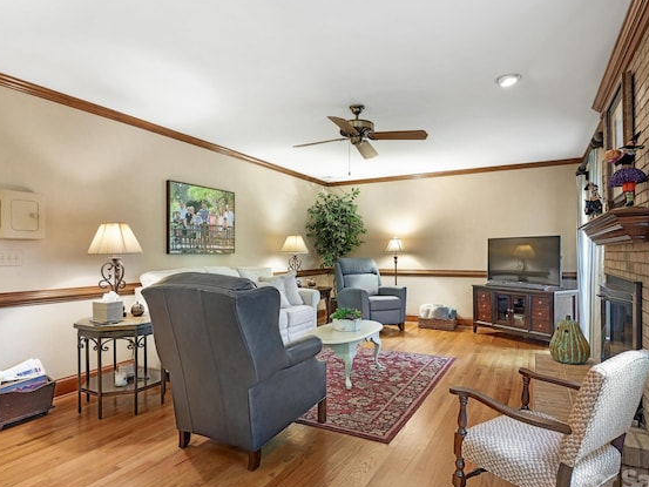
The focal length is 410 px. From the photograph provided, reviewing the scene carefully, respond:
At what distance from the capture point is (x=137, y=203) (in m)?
4.06

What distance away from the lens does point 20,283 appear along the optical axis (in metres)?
3.11

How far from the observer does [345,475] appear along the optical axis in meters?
2.17

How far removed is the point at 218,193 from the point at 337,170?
2145mm

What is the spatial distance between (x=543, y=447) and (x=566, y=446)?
0.25 meters

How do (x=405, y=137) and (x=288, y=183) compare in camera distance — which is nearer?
(x=405, y=137)

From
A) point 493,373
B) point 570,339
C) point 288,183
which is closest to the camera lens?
point 570,339

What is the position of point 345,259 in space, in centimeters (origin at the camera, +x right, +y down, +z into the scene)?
(32, 25, 617)

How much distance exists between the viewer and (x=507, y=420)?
1.97m

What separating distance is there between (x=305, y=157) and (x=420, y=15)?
11.0ft

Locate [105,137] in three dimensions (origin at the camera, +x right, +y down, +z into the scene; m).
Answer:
(-1.99, -0.95, 3.76)

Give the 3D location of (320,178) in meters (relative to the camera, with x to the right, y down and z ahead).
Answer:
(-0.06, -1.11, 7.15)

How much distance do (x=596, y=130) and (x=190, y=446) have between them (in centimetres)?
448

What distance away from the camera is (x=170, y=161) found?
4.43 m

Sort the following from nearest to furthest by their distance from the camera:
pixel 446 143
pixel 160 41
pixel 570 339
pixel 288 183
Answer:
pixel 160 41, pixel 570 339, pixel 446 143, pixel 288 183

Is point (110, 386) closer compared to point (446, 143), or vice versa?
point (110, 386)

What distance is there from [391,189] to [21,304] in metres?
5.35

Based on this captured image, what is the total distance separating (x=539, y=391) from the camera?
2.87 metres

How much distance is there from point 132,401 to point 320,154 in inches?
139

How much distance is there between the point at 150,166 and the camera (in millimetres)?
4204

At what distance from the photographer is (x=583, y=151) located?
5.39 m

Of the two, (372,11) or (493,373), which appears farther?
(493,373)

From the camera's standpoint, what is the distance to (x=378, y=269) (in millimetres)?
7005
